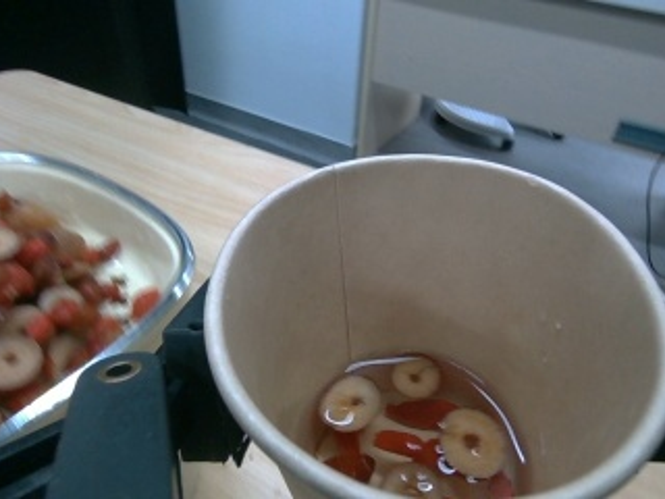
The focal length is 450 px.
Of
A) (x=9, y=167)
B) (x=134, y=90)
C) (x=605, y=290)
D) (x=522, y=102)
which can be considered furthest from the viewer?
(x=134, y=90)

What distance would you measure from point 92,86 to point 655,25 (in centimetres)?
169.3

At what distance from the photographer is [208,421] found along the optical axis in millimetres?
76

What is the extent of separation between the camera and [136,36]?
4.799ft

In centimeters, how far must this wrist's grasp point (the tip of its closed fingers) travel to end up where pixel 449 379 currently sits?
3.8

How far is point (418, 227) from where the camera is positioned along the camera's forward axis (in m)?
0.11

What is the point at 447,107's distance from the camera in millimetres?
1934

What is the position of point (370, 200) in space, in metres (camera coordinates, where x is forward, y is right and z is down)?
(0.101, 0.009, -0.011)

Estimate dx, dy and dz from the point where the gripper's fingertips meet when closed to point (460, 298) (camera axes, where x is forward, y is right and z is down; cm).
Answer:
(0.5, 1.5, 0.6)

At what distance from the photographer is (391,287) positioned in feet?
0.39

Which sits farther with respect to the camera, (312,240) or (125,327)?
(125,327)

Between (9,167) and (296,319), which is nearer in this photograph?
(296,319)

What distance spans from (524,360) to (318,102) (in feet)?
5.33

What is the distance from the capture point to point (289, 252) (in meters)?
0.09

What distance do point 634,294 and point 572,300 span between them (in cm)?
1.6

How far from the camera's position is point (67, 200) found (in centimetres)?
20.5

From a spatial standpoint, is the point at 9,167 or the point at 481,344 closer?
the point at 481,344

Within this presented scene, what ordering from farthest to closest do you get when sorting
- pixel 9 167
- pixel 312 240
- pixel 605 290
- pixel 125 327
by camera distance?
pixel 9 167 > pixel 125 327 > pixel 312 240 > pixel 605 290

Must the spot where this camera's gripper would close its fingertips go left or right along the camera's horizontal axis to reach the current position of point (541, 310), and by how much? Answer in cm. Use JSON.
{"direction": "right", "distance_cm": 2.6}

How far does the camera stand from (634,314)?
0.07 m

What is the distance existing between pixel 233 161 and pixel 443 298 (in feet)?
1.29

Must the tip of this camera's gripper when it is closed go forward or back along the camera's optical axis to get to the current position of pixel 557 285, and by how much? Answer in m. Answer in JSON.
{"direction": "back", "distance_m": 0.023}

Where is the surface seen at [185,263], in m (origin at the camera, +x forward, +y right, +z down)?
(0.164, -0.051, 0.005)

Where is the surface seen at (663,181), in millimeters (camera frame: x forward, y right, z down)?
(1740, 1369, -280)

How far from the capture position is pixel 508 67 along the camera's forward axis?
4.116ft

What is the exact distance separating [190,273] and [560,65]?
1.32m

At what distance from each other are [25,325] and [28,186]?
87 millimetres
